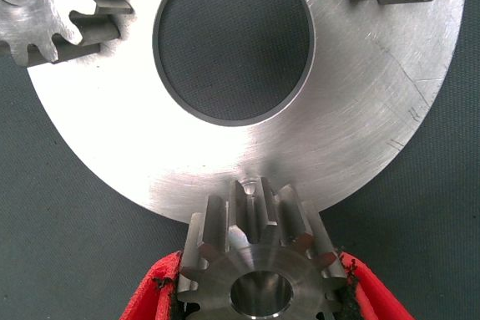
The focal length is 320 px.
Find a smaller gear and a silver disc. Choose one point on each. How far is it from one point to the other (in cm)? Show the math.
Smaller gear: pixel (262, 271), depth ≈ 7.6 cm
Silver disc: pixel (366, 91), depth ≈ 10.3 cm
Difference across the image ≈ 6.2 cm
Depth difference = 10.3 − 7.6 = 2.7 cm
Straight-line distance = √(difference across the image² + depth difference²) = √(6.2² + 2.7²) = 6.8 cm
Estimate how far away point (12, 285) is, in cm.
15.5
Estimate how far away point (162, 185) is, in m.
0.120
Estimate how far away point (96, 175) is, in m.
0.119
